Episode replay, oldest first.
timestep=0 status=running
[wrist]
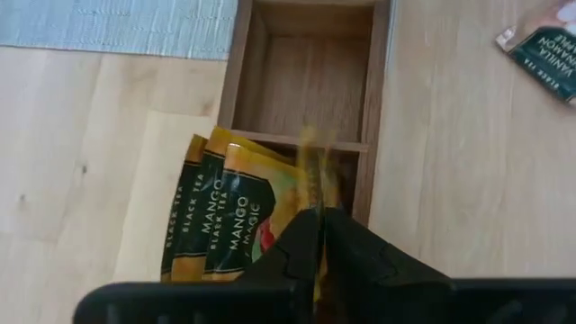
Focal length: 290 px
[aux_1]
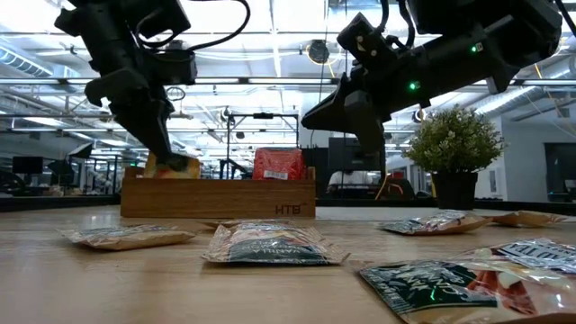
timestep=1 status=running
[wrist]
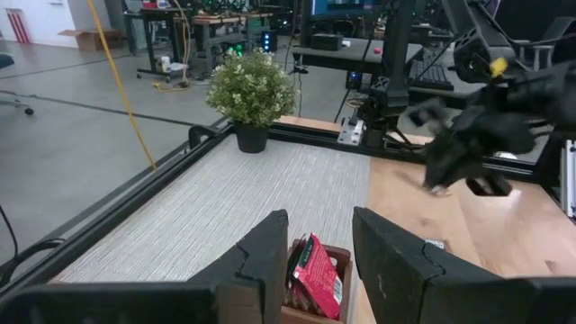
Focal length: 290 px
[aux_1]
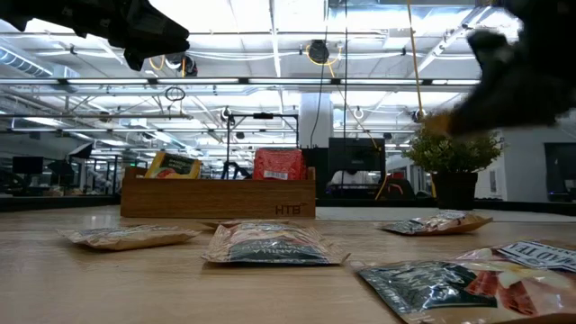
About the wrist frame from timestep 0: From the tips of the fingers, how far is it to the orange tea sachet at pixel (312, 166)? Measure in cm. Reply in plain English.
Around 2.9 centimeters, I'd say.
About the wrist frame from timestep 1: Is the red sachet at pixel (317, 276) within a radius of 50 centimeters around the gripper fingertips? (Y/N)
Y
